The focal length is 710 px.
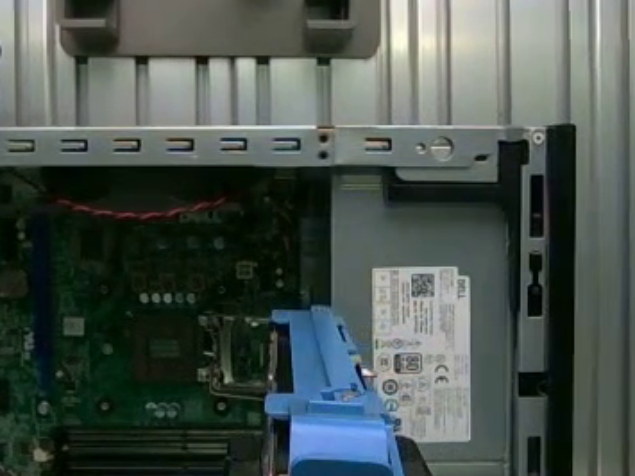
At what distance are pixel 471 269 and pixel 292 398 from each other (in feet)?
0.576

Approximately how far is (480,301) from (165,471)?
24.9 centimetres

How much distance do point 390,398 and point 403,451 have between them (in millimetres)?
177

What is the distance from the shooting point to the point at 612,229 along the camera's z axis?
47.7 centimetres

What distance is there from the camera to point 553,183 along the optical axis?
0.301m

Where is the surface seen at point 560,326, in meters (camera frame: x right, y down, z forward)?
(0.102, 0.037, 0.305)

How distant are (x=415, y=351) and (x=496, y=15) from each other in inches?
10.01

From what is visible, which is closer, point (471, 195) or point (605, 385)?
point (471, 195)

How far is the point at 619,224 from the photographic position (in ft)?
1.564

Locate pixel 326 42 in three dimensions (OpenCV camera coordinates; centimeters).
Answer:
(0.5, -12.3, 43.8)

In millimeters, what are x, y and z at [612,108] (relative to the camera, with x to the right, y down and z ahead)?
(194, -86, 470)

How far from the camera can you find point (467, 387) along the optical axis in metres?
0.317

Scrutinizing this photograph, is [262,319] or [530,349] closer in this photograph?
[530,349]

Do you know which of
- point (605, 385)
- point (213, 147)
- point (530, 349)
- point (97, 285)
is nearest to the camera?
point (213, 147)

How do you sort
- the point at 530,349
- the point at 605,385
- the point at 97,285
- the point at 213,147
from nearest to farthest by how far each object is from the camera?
the point at 213,147 → the point at 530,349 → the point at 97,285 → the point at 605,385

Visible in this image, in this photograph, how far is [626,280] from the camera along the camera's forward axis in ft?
1.576

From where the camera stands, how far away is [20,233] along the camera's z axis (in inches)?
16.97

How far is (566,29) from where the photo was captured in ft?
1.522

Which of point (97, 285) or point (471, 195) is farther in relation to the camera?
point (97, 285)

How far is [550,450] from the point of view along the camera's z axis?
1.020 ft

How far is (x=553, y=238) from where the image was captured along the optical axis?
0.303m

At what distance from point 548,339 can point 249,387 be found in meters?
0.207

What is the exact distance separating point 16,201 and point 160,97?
0.367 feet
